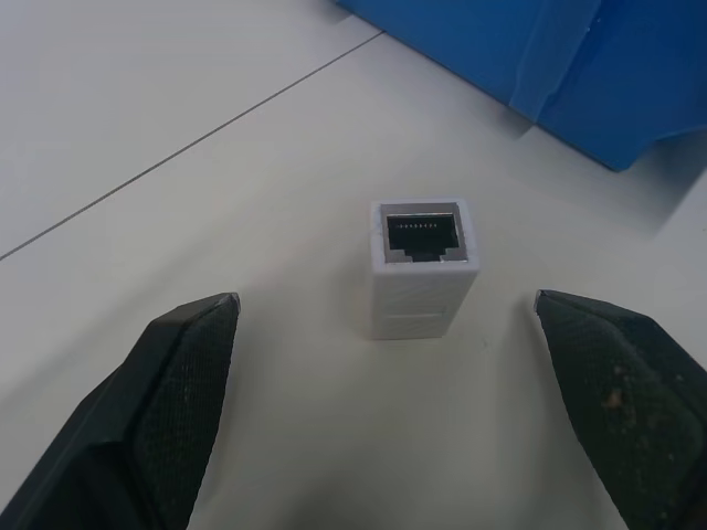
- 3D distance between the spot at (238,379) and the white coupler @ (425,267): 5.2 cm
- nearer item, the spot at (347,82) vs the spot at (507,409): the spot at (507,409)
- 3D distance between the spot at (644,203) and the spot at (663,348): 9.0 cm
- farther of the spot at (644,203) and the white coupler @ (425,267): the spot at (644,203)
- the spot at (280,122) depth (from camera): 15.0 cm
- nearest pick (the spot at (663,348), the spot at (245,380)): the spot at (663,348)
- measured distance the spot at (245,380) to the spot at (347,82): 11.7 cm
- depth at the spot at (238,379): 10.1 cm
